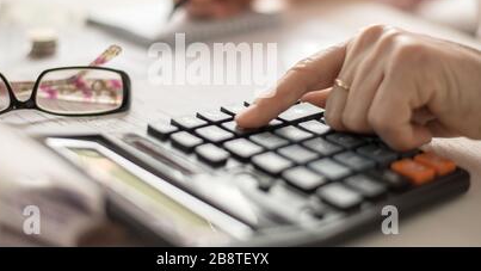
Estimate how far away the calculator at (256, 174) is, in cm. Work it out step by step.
Edges: (80, 169), (468, 172)
Physical size ≈ 21.3 cm
Apparent size = √((468 - 80)² + (172 - 169)²) = 388 px
Focal length ≈ 1280 px
Depth = focal length × physical size / apparent size = 1280 × 21.3 / 388 = 70.3 cm
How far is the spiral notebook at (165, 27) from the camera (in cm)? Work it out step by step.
Edges: (88, 25), (279, 14)
Physical size ≈ 15.0 cm
Apparent size = √((279 - 88)² + (25 - 14)²) = 191 px
Depth = focal length × physical size / apparent size = 1280 × 15.0 / 191 = 100.5 cm
